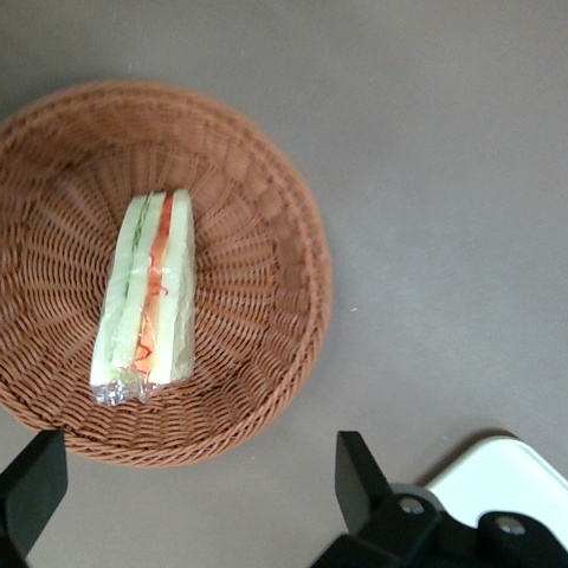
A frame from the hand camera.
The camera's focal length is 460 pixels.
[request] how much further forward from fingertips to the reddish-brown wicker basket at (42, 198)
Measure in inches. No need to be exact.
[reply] Moving straight along its axis, the tool tip reaches the level of the reddish-brown wicker basket after 9 inches.
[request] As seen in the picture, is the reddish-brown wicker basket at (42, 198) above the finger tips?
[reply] Yes.
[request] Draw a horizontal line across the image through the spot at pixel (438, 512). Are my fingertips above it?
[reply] Yes.
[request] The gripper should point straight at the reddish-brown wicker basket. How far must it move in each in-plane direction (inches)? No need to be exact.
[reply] The planar move that aligns the end effector with the reddish-brown wicker basket is 6 inches to the left and 4 inches up.
